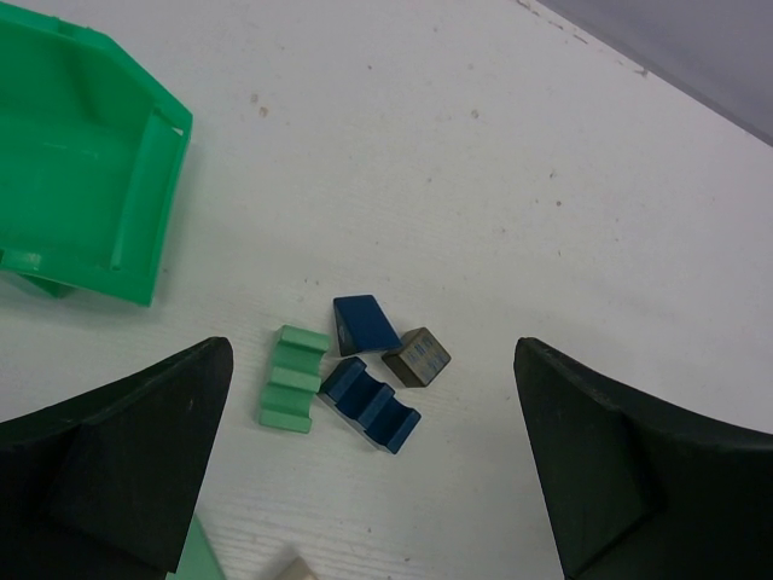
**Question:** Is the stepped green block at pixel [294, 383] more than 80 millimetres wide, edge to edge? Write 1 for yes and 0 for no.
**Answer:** 0

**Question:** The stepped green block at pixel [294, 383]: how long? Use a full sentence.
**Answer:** The actual length of the stepped green block at pixel [294, 383] is close to 58 millimetres.

